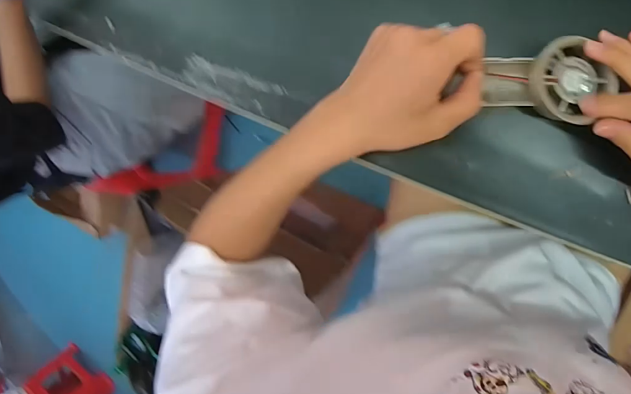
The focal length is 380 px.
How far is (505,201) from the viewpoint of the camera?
27.1 cm

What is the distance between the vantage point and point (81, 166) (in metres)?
0.627

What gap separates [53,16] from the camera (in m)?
0.389

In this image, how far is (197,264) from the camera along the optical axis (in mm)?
324

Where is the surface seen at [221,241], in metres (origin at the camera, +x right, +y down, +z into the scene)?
(-0.080, 0.039, 0.320)

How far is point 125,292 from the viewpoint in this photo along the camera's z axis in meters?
0.631

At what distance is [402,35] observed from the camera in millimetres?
202

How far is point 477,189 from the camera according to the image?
0.907 feet

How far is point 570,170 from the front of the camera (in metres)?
0.248

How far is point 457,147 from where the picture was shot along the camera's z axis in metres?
0.275

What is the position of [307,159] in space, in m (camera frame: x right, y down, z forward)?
(-0.006, -0.025, 0.259)

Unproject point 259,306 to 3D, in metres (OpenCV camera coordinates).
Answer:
(-0.045, 0.085, 0.285)
